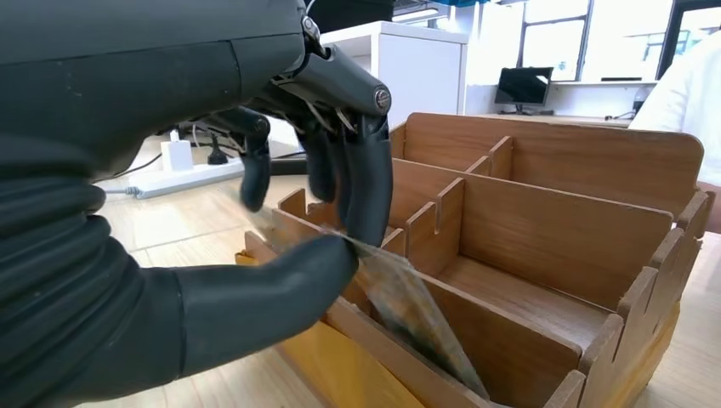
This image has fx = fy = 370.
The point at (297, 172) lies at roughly 71.3 cm from the camera.
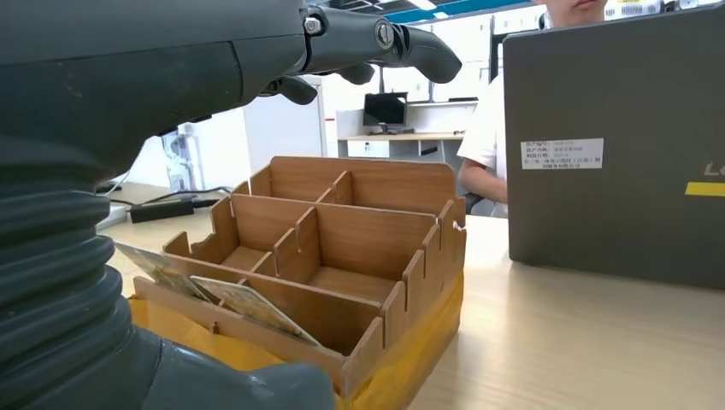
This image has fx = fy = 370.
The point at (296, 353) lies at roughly 19.0 cm from the camera.
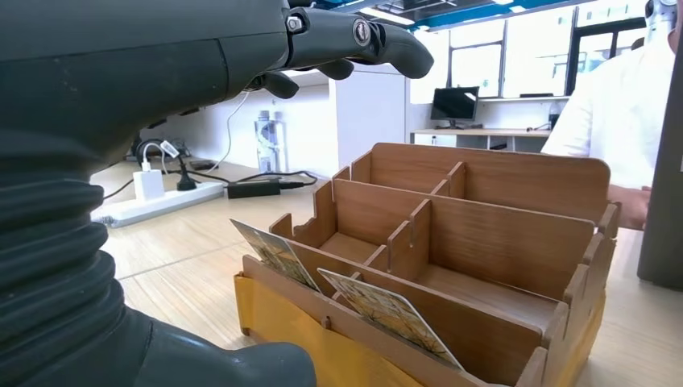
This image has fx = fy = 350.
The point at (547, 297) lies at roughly 21.5 cm from the camera.
